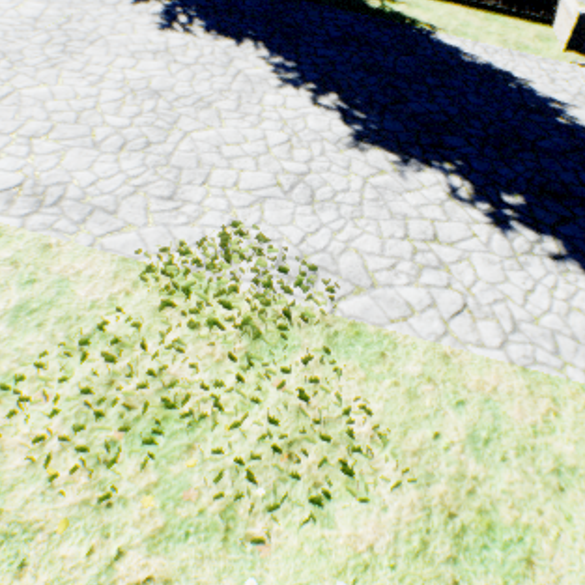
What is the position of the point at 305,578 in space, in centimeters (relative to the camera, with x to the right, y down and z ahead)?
(9, 179, 415)

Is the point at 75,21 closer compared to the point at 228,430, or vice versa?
the point at 228,430

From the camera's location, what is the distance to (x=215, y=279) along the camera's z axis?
5998 mm

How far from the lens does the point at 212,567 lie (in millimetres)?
4112

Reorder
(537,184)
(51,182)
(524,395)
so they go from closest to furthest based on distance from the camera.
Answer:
(524,395)
(51,182)
(537,184)

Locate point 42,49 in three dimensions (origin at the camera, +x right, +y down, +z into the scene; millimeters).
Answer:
(-4010, -3913, 9186)

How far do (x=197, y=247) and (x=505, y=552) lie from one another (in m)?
3.80

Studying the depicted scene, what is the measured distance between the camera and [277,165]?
7.74 metres

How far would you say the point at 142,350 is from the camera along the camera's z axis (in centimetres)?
524

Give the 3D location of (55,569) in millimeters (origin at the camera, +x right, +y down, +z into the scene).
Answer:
(-1436, 1635, 3965)

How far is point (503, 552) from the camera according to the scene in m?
4.48

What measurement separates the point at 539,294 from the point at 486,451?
232cm

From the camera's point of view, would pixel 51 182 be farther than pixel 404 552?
Yes

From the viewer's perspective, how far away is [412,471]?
481 cm

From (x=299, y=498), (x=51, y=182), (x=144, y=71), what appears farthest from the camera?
(x=144, y=71)

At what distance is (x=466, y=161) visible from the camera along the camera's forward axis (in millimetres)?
8646

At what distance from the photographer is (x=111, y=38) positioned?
9937 millimetres

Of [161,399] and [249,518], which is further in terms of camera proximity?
[161,399]

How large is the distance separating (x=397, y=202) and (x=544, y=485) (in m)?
3.77

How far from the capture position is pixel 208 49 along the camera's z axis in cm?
1025

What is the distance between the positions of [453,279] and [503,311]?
24.4 inches

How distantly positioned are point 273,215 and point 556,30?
1205 cm

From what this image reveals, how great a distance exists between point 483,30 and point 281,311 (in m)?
11.4
